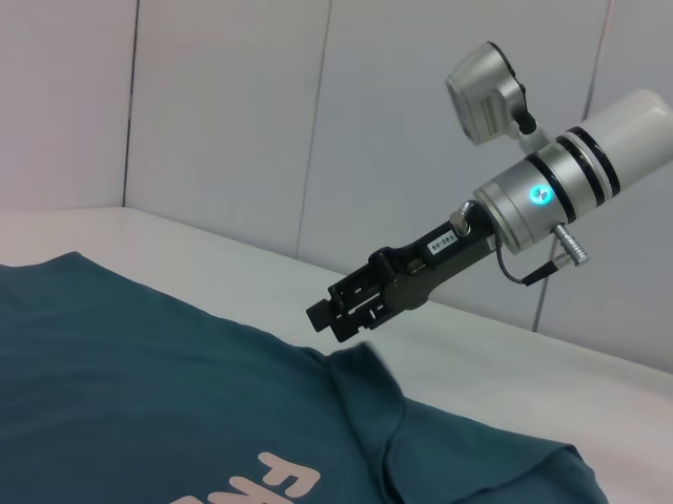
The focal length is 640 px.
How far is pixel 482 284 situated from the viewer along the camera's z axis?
89.5cm

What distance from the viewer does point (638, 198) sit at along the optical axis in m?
0.781

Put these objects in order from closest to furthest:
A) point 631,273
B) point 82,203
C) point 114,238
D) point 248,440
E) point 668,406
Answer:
1. point 248,440
2. point 668,406
3. point 631,273
4. point 114,238
5. point 82,203

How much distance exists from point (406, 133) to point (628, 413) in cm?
47.8

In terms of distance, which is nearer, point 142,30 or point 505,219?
point 505,219

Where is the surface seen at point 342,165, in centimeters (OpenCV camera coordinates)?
(1.9, -14.1, 98.5)

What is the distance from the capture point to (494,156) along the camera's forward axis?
2.848 feet

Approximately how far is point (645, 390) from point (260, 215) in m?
0.628

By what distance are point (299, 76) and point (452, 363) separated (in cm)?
53.7

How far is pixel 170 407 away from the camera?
495 millimetres

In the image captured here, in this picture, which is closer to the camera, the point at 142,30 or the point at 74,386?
the point at 74,386

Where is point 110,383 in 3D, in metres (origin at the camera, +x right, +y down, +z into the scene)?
(-0.176, 0.103, 0.519)

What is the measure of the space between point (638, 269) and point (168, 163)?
78.4cm

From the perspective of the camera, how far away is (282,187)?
41.20 inches

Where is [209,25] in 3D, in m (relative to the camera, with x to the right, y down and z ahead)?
(-0.199, -0.385, 1.074)

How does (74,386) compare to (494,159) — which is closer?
(74,386)

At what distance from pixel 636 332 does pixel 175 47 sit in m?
0.851

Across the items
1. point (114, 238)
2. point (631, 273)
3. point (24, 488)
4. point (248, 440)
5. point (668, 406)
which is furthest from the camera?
point (114, 238)

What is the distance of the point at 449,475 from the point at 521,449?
0.078m

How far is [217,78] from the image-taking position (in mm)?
1081

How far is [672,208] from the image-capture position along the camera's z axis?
0.764 meters

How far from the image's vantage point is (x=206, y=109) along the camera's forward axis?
3.612ft

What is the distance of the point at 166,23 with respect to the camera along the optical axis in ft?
3.663
